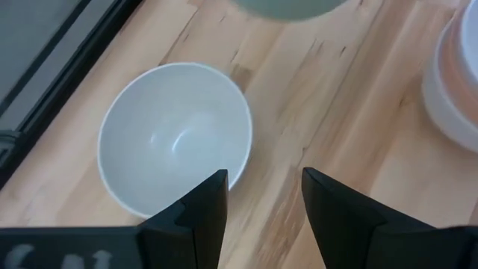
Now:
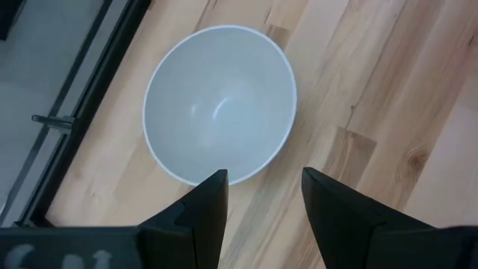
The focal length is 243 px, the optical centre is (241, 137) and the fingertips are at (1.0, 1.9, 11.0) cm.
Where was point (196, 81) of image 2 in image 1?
[157, 112]
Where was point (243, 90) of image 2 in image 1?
[203, 124]
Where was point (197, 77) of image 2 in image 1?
[159, 108]
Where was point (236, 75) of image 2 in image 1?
[197, 110]
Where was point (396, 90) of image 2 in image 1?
[342, 137]
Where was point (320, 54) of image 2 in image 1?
[278, 98]
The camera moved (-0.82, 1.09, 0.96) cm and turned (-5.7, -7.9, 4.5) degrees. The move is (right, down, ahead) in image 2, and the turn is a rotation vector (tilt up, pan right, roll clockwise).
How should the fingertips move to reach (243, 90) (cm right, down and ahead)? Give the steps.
In image 1: (203, 124)
Lens distortion: small, but the shift is too small to rely on once the turn is undone
Depth by eye ~ 27.6 cm
Right of the camera = (x - centre x) * depth / focal length = (243 - 241) * 27.6 / 243 = 0.2 cm
Down from the camera = (y - centre y) * depth / focal length = (90 - 137) * 27.6 / 243 = -5.3 cm
Offset = (right, down, depth) - fingertips = (0.2, -5.3, 27.6) - (1.0, 1.9, 11.0) = (-0.8, -7.2, 16.6) cm
Between the fingers? no
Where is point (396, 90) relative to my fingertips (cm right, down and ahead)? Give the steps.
In image 1: (342, 137)
Lens distortion: small, but the shift is too small to rely on once the turn is undone
Depth by eye ~ 23.8 cm
Right of the camera ~ 15.5 cm
Down from the camera ~ -4.6 cm
Offset = (right, down, depth) - fingertips = (15.5, -4.6, 23.8) - (1.0, 1.9, 11.0) = (14.5, -6.5, 12.8) cm
Between the fingers? no
